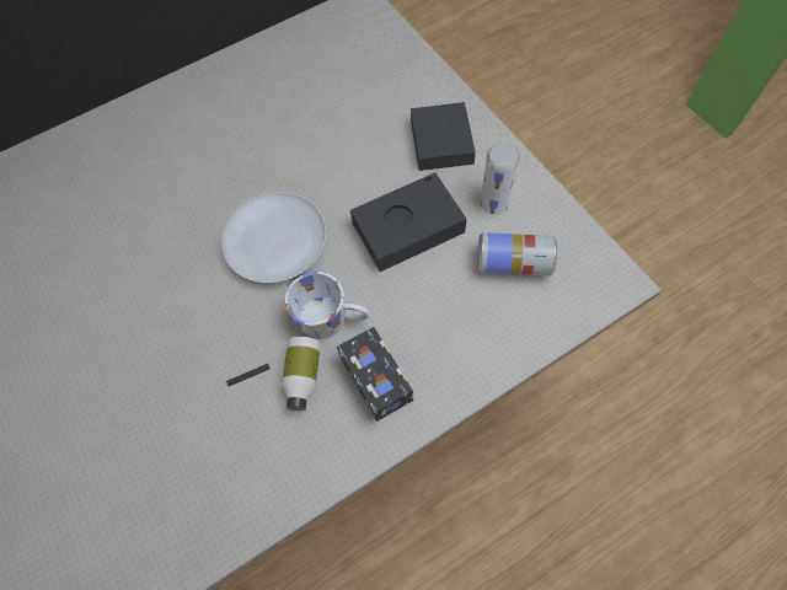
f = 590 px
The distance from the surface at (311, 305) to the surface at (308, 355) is 114 mm.
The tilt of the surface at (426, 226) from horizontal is 0 deg.
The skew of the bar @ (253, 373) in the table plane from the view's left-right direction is 24 deg.
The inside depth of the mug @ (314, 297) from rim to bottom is 72 mm.
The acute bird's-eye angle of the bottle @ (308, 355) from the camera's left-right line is 87 deg.
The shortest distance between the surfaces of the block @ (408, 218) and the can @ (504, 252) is 35 mm.
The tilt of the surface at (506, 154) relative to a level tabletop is 0 deg.
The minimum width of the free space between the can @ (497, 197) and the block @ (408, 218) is 50 mm.
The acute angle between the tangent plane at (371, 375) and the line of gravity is 90 deg.
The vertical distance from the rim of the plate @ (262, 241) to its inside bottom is 17 mm.
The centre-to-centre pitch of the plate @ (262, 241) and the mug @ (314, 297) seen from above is 171 mm.
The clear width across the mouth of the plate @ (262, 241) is 179 mm.
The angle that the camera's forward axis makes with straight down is 26 deg.
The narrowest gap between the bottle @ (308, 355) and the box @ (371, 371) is 31 mm.
